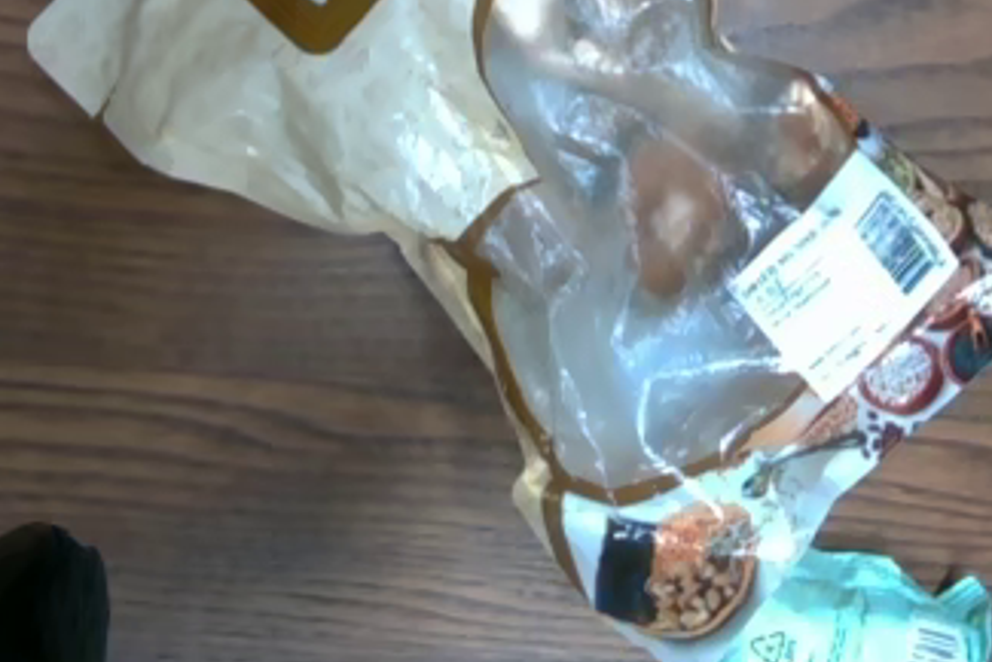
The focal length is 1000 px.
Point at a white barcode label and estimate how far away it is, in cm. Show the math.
Pixel: (847, 276)
Edge pixels: (778, 347), (914, 207)
Size in the image = sqrt((914 - 778)^2 + (347 - 207)^2) = 195 px
Real size: about 4.7 cm
Depth = focal length * real size / size in the image = 1000 * 4.7 / 195 = 24.1 cm
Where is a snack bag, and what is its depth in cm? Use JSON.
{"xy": [376, 32], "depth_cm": 19.9}
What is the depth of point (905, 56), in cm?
27.1
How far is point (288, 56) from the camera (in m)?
0.200
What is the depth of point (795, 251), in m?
0.230
